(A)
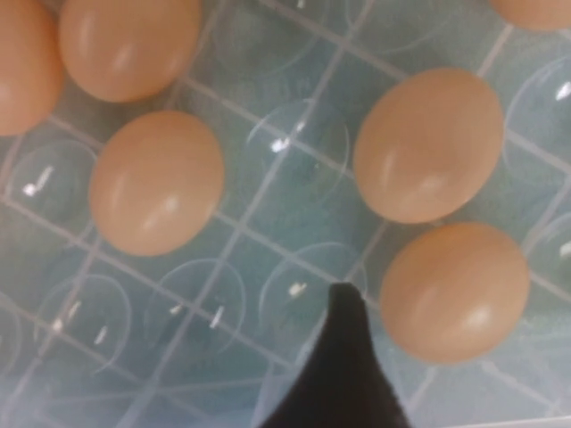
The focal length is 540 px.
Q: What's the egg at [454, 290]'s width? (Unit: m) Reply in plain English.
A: 0.049 m wide.
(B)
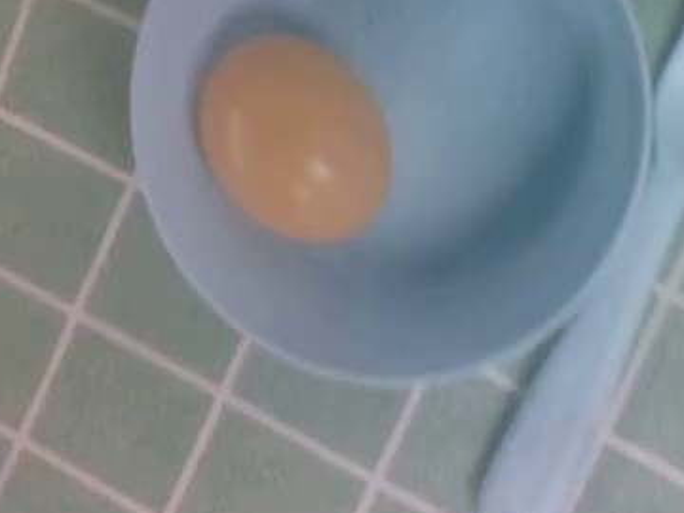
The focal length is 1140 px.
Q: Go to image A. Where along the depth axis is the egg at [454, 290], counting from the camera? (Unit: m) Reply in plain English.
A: Roughly 0.167 m.
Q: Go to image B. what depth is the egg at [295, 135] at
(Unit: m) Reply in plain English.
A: Close to 0.269 m.
